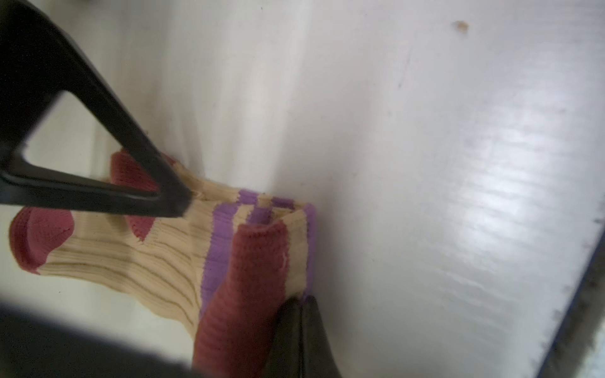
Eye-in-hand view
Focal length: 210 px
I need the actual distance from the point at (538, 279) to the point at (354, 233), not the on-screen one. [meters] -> approximately 0.057 m
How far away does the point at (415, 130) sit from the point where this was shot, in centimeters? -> approximately 7.8 cm
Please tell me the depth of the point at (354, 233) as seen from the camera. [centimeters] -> approximately 8.9 cm
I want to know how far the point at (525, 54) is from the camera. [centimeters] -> approximately 6.6 cm
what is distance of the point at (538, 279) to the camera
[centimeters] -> approximately 6.6 cm
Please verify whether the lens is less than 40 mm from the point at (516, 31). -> nope
